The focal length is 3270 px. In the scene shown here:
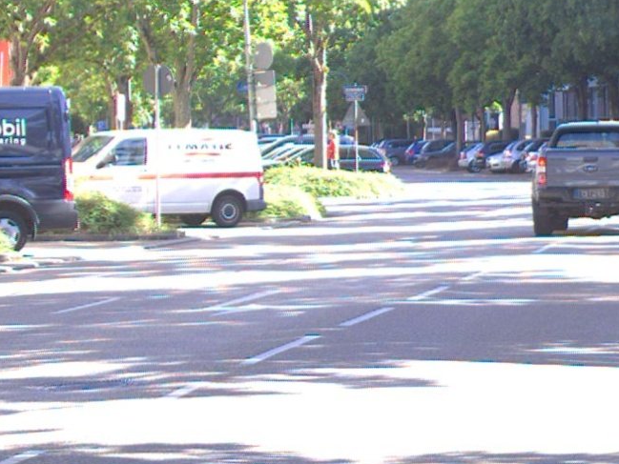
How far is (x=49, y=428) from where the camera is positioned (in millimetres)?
18015

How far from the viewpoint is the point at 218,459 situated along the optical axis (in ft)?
52.5

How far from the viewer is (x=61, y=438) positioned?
17289 millimetres

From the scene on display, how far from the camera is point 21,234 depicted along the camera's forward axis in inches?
1839

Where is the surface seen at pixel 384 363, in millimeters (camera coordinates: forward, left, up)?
(22380, -517, -894)

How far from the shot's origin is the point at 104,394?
66.1ft

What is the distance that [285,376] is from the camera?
2127 cm

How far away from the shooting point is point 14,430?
18.0 m

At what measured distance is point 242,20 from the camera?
236 ft

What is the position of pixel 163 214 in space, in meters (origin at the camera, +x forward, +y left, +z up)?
(57.36, 2.54, 0.30)

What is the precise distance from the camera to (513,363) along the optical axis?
2238 cm

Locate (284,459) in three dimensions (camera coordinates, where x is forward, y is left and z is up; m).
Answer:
(16.11, 0.12, -1.11)
